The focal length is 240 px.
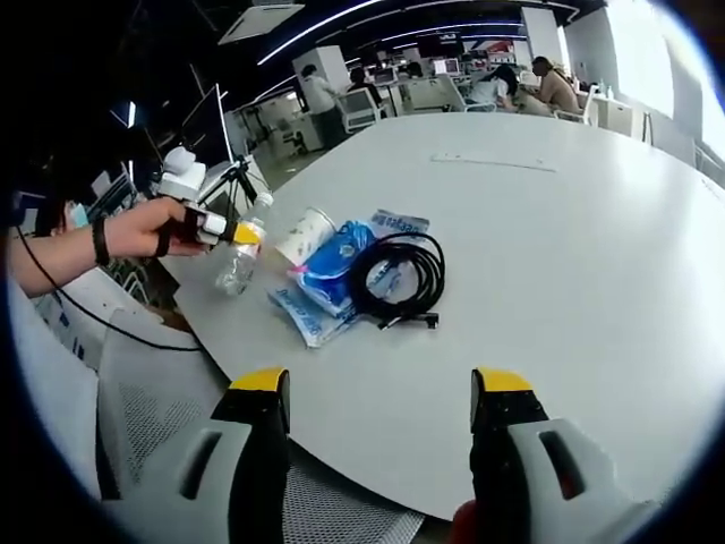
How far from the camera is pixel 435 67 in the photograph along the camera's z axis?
2390 mm

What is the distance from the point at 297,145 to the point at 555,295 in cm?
481.4

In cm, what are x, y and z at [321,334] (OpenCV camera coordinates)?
(-5.6, 7.5, 24.3)

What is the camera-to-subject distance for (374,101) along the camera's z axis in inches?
96.65

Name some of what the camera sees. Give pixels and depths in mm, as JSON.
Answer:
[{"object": "cup", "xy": [301, 236], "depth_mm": 319}, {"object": "round white table", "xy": [544, 227], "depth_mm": 270}]

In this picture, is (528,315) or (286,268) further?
(286,268)

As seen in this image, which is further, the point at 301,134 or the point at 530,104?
the point at 301,134

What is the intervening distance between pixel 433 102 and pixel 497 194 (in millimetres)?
5386

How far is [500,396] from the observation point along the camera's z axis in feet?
0.250

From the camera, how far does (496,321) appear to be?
0.678 feet

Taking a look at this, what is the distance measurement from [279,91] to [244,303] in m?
5.553

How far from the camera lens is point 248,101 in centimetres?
387.9

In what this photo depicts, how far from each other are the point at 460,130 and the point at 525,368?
2.366 feet

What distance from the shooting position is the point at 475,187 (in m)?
0.383

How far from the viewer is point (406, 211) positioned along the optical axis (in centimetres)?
38.3

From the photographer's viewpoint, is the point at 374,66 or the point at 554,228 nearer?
the point at 554,228

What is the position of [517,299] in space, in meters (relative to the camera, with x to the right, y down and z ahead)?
(0.149, 0.036, 0.215)

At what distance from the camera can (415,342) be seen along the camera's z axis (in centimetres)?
21.9
